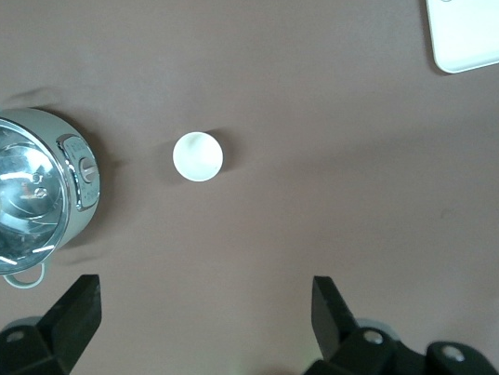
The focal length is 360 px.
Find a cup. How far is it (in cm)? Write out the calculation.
Location: (198, 155)
Opposite edges: (173, 156), (222, 156)
Apparent span = 222 − 173 = 49 px
Actual span ≈ 7.8 cm
Depth = focal length × actual span ÷ apparent span = 360 × 7.8 ÷ 49 = 57.3 cm
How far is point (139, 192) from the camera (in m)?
0.654
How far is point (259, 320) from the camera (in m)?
0.692
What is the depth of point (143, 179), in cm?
65.0
